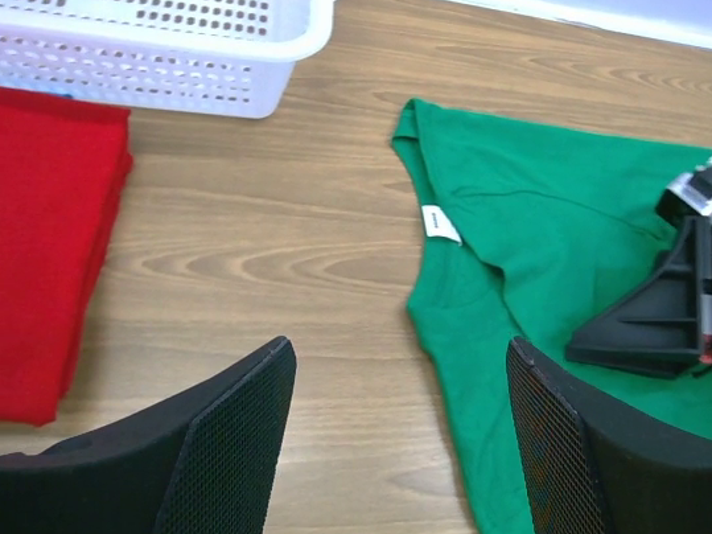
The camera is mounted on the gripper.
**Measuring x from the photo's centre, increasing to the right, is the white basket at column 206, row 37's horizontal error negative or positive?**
negative

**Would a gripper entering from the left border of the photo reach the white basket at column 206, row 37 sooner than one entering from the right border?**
yes

